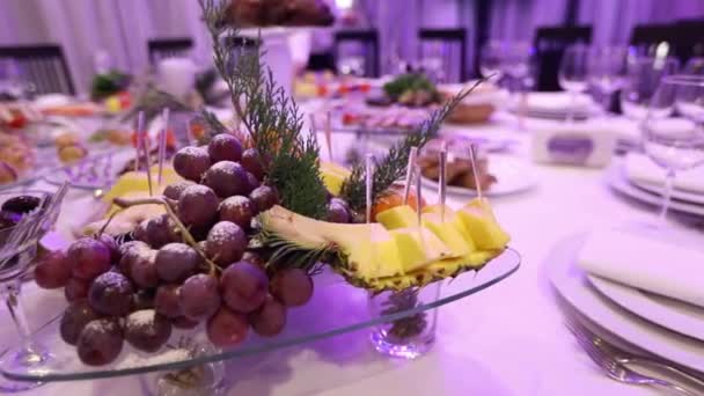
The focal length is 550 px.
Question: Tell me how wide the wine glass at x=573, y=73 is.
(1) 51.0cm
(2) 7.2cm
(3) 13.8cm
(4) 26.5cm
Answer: 2

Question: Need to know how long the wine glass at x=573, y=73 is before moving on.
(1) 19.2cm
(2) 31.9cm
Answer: 1

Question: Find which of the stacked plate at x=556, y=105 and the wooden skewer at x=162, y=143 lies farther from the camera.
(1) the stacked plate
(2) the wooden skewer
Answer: 1

